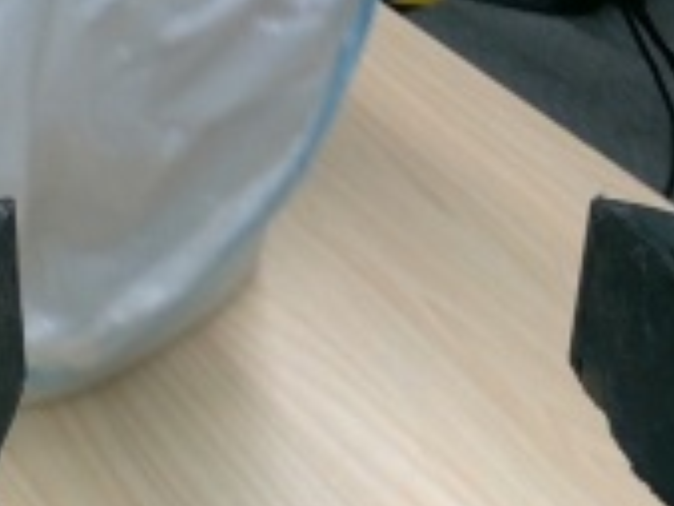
### What distance is the surface at (376, 420) from the camera at? Report lengths in cm. Reply in plain English.
Around 39.0 centimetres.

### For my depth test, please say which of the surface at (440, 201) and the surface at (117, 45) is the farther object. Reply in plain English.
Looks like the surface at (440, 201).

### Range to the surface at (396, 388)? Report lengths in cm. Reply in plain English.
Estimated at 40.2 centimetres.

### Could you tell me how far apart the surface at (440, 201) and the surface at (376, 420) really are? Report lengths in cm. Reply in plain English.
Approximately 14.7 centimetres.

### i need the depth for the surface at (213, 197)
Report lengths in cm. Reply in plain English.
That's 29.1 centimetres.

### Under 100 centimetres from the camera, the surface at (321, 205)? Answer yes or no.
yes

### How far is the surface at (396, 388) away from the surface at (213, 197)? Report lengths in cm. Reply in plain English.
Roughly 15.2 centimetres in a straight line.

